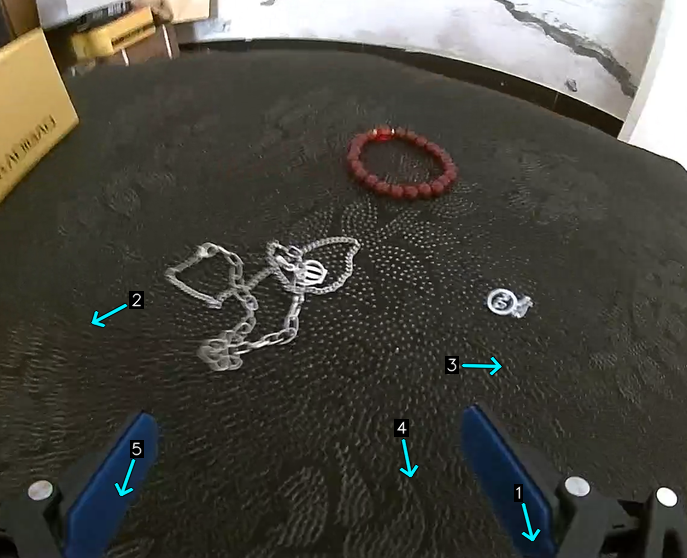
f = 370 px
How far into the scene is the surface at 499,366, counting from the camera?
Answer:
5.4 inches
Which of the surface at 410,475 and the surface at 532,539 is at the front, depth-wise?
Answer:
the surface at 532,539
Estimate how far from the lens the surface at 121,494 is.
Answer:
2.8 inches
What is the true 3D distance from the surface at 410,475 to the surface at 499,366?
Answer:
2.2 inches
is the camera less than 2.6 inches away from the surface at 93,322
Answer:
no
